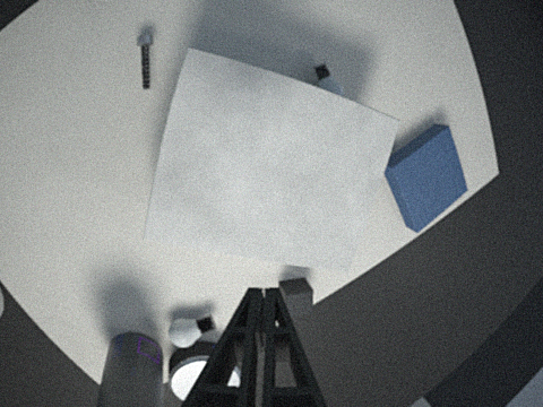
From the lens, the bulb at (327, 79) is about 273 millimeters away.
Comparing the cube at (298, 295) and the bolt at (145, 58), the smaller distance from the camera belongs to the bolt.
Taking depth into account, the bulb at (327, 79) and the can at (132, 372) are 326 millimeters apart.
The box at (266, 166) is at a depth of 221 millimeters.
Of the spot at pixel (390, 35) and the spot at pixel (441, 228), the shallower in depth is the spot at pixel (390, 35).
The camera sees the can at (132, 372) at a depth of 258 millimeters.
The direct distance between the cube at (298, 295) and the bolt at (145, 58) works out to 265 millimeters.
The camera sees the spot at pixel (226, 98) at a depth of 201 millimeters.
